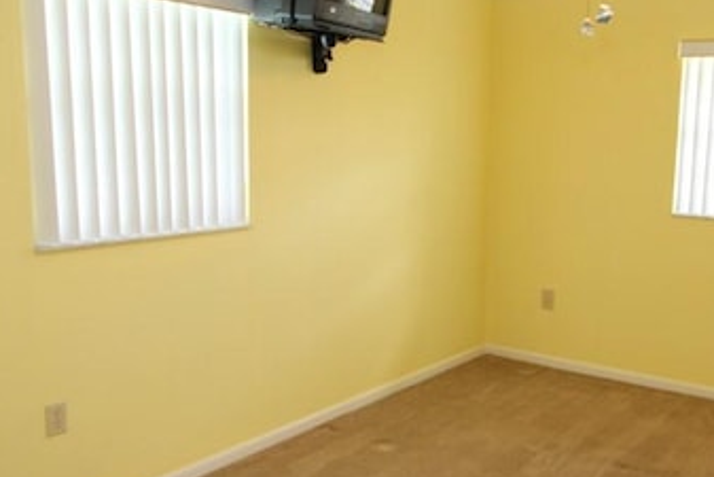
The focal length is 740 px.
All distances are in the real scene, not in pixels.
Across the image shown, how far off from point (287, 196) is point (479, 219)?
1.70m

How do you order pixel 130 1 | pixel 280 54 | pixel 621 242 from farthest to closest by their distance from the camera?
1. pixel 621 242
2. pixel 280 54
3. pixel 130 1

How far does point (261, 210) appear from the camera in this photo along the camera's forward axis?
3.30 metres

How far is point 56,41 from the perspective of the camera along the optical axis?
2.60 m

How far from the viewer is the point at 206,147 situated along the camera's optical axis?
3098 millimetres

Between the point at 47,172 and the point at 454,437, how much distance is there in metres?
2.06

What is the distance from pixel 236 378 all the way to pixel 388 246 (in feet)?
3.68

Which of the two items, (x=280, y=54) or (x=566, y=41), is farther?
(x=566, y=41)

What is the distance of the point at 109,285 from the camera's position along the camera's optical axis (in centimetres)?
282

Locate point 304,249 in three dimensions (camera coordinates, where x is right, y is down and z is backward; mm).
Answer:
(-230, 50, -3520)

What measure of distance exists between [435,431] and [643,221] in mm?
1701

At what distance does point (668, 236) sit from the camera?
3.97 m

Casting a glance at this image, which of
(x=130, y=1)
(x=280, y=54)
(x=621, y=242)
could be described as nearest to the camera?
(x=130, y=1)

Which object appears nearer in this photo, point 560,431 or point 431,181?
point 560,431

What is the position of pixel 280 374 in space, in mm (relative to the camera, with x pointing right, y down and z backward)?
(-333, 623, -3486)

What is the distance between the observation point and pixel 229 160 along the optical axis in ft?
10.5

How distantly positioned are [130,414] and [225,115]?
1.22 m

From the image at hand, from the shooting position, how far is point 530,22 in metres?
4.37

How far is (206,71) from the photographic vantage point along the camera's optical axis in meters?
3.04

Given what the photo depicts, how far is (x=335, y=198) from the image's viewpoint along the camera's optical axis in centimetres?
364

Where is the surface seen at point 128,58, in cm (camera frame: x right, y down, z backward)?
(-79, -64, -279)

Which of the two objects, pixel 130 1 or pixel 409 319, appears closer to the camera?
pixel 130 1

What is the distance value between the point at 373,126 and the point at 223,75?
904 mm
